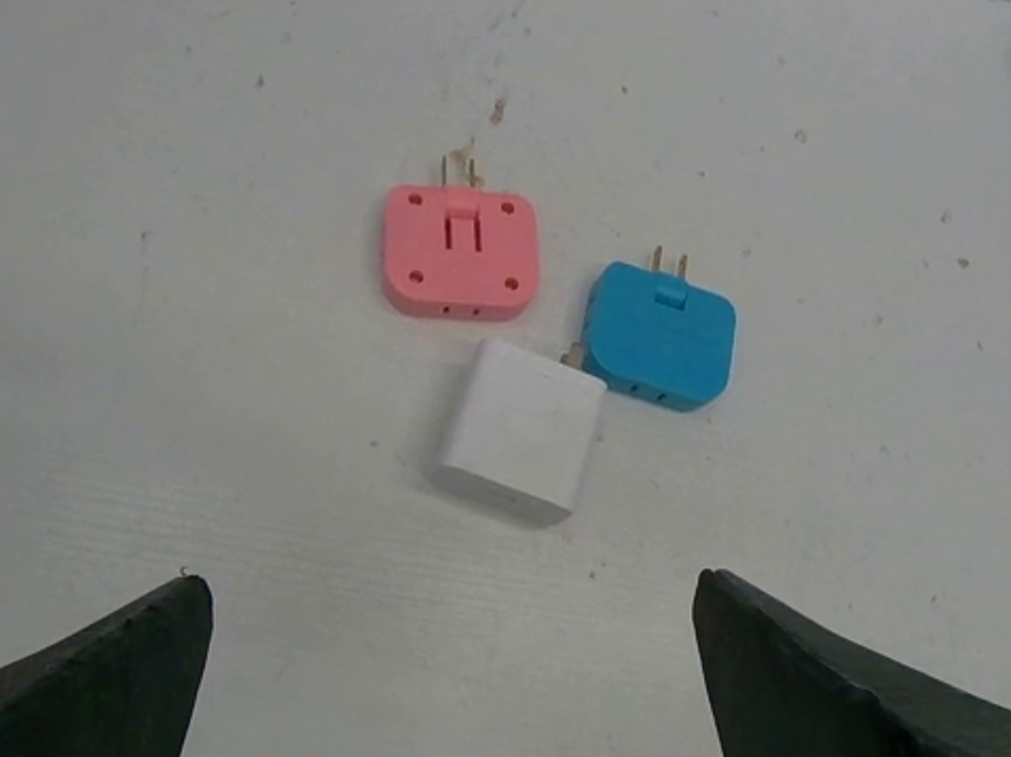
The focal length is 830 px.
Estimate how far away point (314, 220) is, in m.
0.34
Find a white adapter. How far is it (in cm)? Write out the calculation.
Pixel: (521, 432)
Edge pixels: (497, 506), (549, 361)
Span in pixels = sqrt((549 - 497)^2 + (506 - 361)^2) = 154 px
Physical span ≈ 5.9 cm
Depth = focal length * physical span / span in pixels = 830 * 5.9 / 154 = 31.8 cm
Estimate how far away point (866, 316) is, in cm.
40.2
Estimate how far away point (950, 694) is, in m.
0.09
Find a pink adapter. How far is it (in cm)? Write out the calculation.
Pixel: (460, 242)
Edge pixels: (386, 235), (538, 243)
Span in pixels = sqrt((538 - 386)^2 + (243 - 235)^2) = 152 px
Physical span ≈ 6.4 cm
Depth = focal length * physical span / span in pixels = 830 * 6.4 / 152 = 34.9 cm
